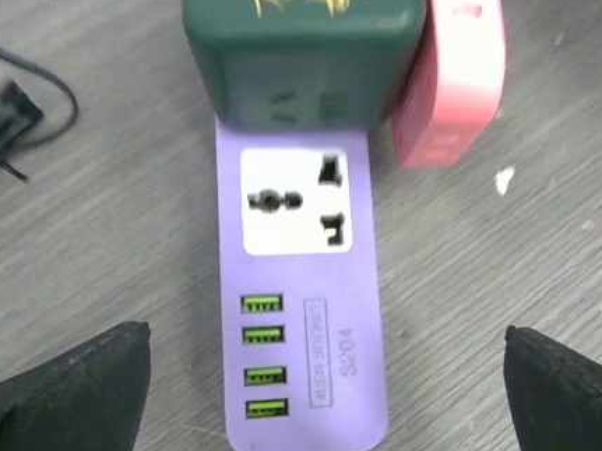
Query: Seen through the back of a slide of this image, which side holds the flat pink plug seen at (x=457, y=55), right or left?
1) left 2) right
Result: 1)
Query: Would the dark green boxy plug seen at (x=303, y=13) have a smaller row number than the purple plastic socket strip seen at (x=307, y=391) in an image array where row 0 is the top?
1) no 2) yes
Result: 2)
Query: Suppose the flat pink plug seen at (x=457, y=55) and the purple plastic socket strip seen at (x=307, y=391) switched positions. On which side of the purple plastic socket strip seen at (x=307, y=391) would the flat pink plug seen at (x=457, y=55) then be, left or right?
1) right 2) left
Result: 2)
